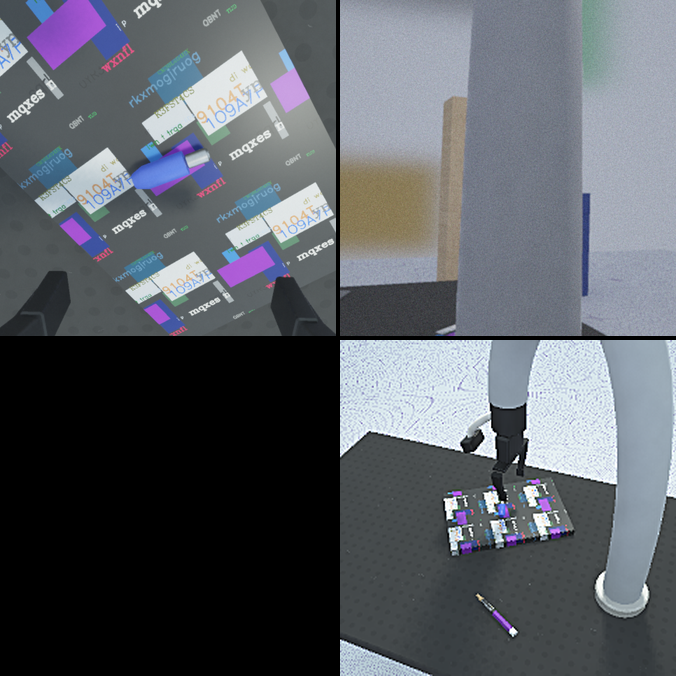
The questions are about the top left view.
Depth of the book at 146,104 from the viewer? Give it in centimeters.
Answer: 14.4 centimeters
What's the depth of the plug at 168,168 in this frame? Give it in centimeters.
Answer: 14.2 centimeters
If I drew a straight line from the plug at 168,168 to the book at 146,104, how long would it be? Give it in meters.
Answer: 0.037 meters
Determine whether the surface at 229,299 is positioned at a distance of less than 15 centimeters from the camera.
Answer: no
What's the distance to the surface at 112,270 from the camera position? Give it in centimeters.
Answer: 18.5 centimeters
